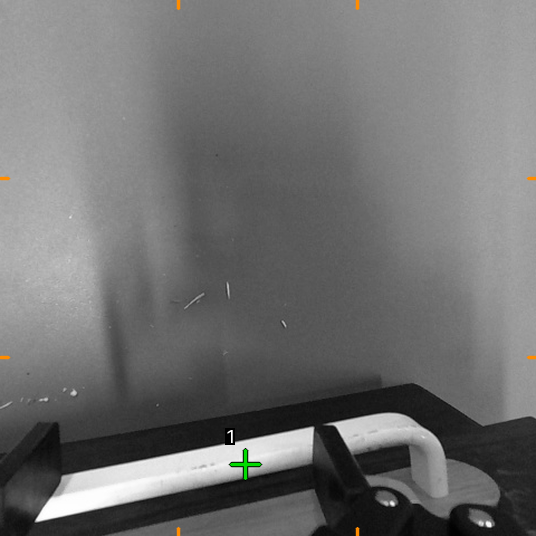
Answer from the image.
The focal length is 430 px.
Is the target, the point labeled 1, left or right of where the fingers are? right
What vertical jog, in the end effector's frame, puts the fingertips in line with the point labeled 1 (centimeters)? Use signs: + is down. +0.8
